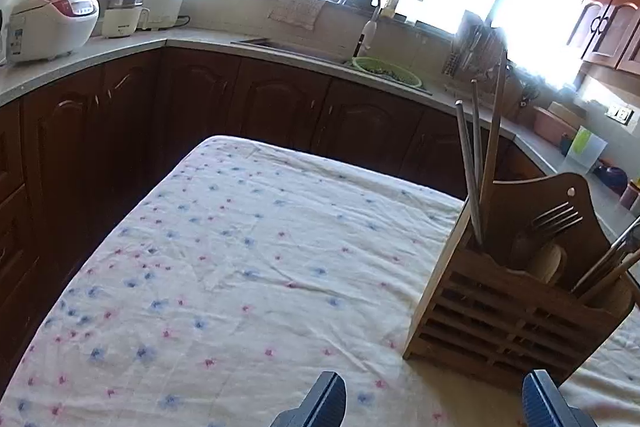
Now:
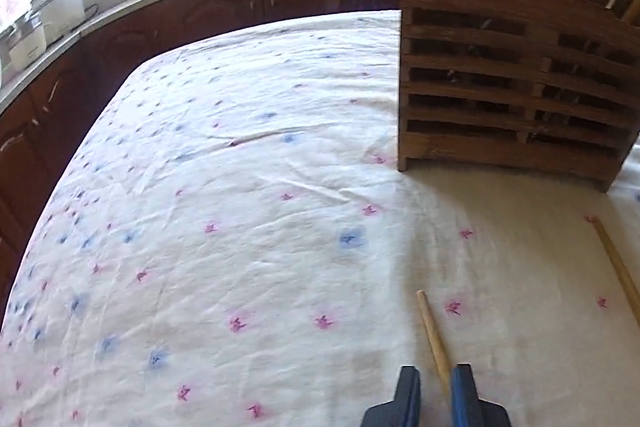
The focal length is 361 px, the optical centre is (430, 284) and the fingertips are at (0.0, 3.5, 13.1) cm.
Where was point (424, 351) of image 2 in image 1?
out of view
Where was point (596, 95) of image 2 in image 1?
[549, 347]
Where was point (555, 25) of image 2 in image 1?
[536, 303]
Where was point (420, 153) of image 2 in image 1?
[421, 352]
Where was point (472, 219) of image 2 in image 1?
[443, 407]
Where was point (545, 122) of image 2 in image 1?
[509, 355]
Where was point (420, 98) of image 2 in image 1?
[434, 322]
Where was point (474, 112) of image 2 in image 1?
[465, 340]
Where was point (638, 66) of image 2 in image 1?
[584, 332]
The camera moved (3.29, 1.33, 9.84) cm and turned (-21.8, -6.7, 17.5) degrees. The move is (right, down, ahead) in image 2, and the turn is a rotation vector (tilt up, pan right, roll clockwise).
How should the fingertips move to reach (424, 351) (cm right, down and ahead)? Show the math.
In image 1: out of view, so can't triangulate
Depth by eye ≈ 14.3 cm
Right of the camera = (x − centre x) × depth / focal length = (424 − 430) × 14.3 / 361 = -0.2 cm
Down from the camera = (y − centre y) × depth / focal length = (351 − 284) × 14.3 / 361 = 2.7 cm
Offset = (right, down, depth) − fingertips = (-0.2, 2.7, 14.3) − (0.0, 3.5, 13.1) = (-0.2, -0.8, 1.2) cm
Is that point where the fingertips would close? maybe
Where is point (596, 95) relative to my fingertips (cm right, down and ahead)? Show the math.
In image 1: (549, 347)
Lens distortion: too large to triangulate
Depth by eye ≈ 15.8 cm
Right of the camera ≈ 8.8 cm
Down from the camera ≈ -10.1 cm
Offset = (right, down, depth) − fingertips = (8.8, -10.1, 15.8) − (0.0, 3.5, 13.1) = (8.8, -13.6, 2.7) cm
Is that point where the fingertips would close? no
